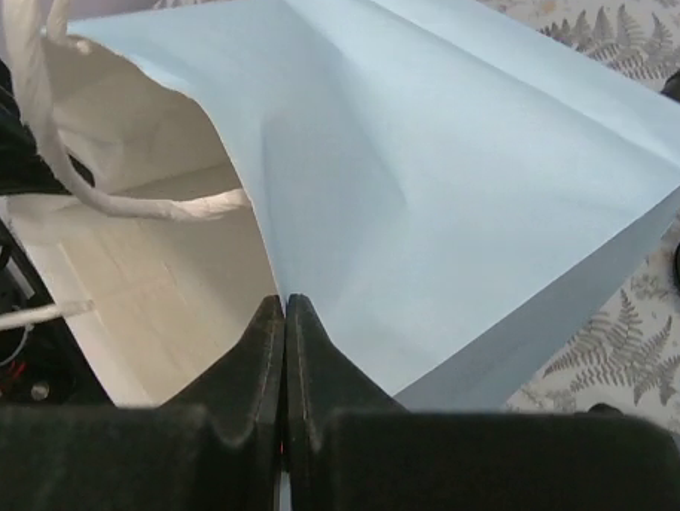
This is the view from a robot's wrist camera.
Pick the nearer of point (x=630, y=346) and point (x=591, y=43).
point (x=630, y=346)
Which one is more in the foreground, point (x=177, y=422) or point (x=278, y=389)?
point (x=177, y=422)
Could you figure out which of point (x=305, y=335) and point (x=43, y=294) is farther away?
point (x=43, y=294)
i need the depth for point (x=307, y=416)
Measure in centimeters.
7.6 cm
